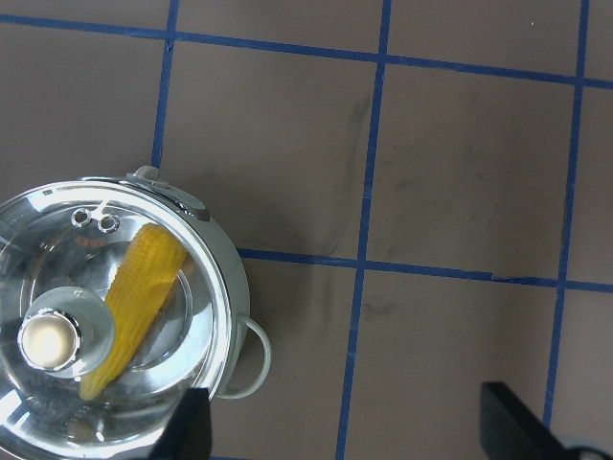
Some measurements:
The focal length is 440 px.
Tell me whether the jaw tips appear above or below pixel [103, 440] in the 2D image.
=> In the 2D image, the jaw tips are above pixel [103, 440].
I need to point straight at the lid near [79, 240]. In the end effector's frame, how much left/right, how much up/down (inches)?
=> Move the gripper 9.1 in left and 0.9 in up.
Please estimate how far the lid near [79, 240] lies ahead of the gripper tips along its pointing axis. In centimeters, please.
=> 26.9 cm in the pointing direction.
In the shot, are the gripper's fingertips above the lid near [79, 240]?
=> No.
